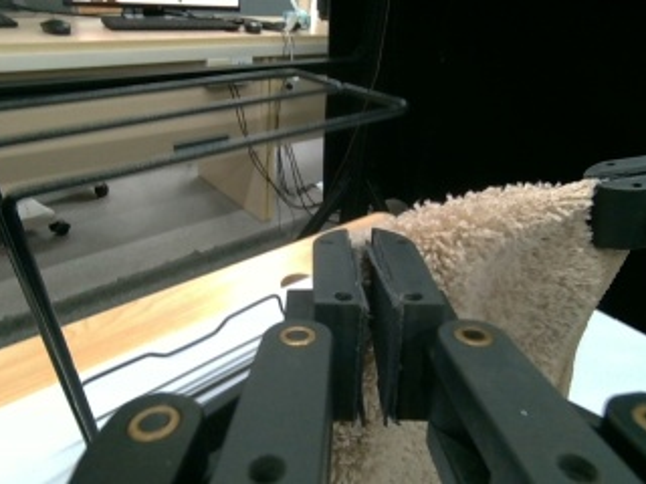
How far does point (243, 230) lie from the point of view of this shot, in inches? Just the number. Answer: 71.4
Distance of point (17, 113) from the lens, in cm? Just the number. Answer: 114.0
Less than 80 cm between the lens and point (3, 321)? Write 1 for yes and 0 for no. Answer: 0
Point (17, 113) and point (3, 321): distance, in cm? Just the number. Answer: 60.3
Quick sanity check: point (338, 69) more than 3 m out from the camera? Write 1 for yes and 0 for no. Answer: 0
